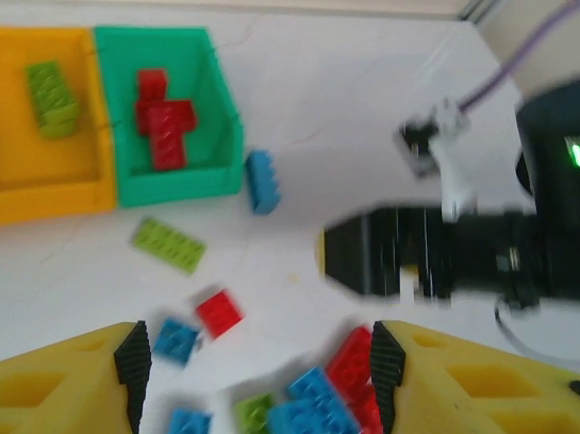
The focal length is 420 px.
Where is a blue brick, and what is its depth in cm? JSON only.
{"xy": [264, 189], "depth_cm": 43.3}
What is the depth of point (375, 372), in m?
0.09
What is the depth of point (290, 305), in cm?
41.1
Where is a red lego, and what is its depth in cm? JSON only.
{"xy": [219, 314], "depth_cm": 37.0}
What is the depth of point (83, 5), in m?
0.54
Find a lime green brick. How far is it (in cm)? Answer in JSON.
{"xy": [158, 239], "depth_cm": 39.5}
